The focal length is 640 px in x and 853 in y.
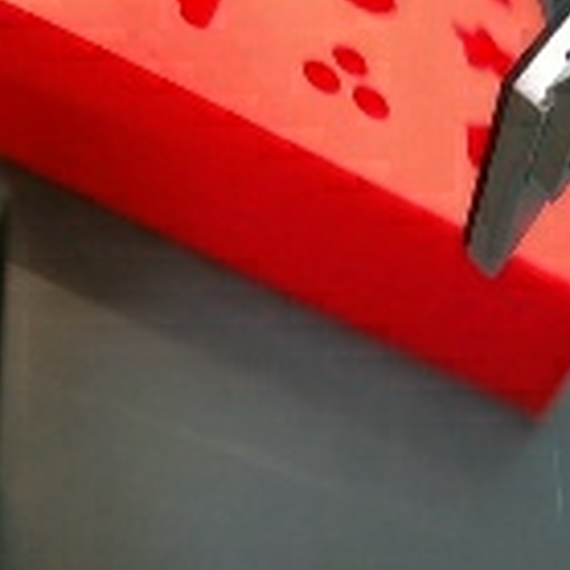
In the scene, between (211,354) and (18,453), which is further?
(211,354)

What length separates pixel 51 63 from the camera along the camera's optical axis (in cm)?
20.7

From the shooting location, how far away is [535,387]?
246 mm

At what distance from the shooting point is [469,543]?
0.697 ft

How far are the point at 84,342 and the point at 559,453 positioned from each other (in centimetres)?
17.7

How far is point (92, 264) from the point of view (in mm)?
221

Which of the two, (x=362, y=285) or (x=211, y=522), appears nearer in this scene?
(x=211, y=522)

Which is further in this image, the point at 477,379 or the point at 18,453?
the point at 477,379

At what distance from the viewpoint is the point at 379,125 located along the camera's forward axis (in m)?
0.231

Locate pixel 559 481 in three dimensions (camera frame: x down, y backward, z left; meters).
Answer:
(0.054, -0.239, -0.102)

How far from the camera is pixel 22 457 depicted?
0.593ft

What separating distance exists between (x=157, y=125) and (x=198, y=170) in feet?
0.059

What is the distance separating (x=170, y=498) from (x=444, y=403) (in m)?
0.107

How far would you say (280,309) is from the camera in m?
0.239

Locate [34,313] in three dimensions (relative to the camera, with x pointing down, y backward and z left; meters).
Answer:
(0.006, -0.205, 0.078)

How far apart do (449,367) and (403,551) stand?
6.4cm

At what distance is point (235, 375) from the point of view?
0.217 metres

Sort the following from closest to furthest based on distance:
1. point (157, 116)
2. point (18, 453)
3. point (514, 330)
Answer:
point (18, 453) → point (157, 116) → point (514, 330)

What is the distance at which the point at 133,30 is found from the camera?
21.2 centimetres

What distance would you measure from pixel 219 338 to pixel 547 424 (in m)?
0.132

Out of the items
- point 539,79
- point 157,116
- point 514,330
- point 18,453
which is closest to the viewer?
point 539,79

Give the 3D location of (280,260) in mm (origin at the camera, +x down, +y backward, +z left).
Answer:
(-7, -235, 1)
